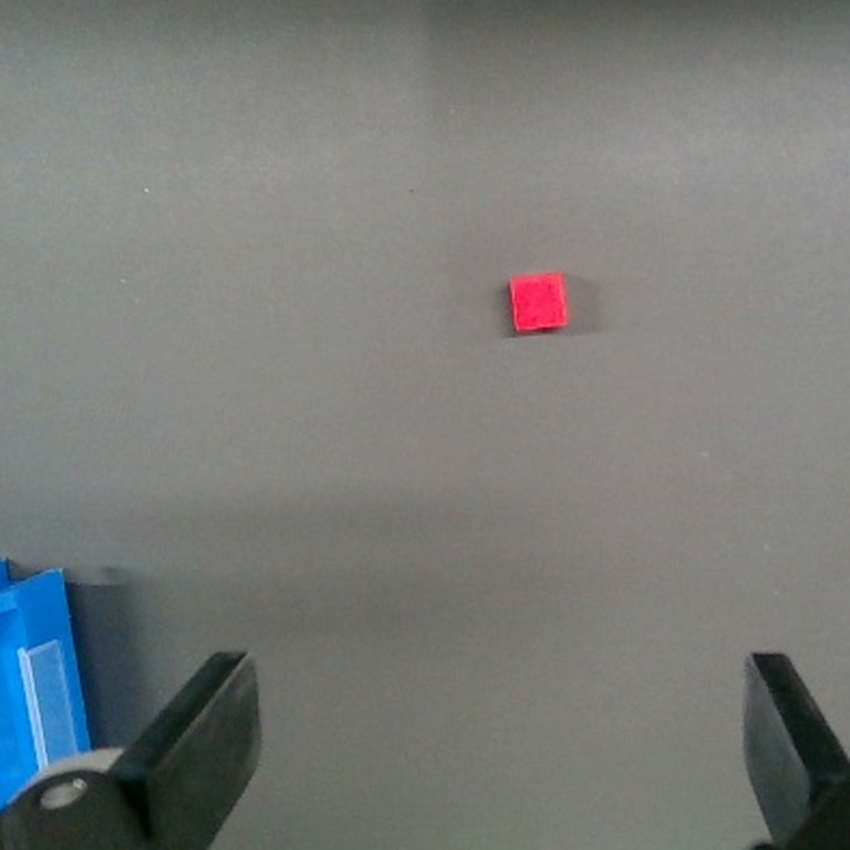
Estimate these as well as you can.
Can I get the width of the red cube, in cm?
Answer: 3.6 centimetres
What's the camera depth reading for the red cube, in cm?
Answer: 57.4 centimetres
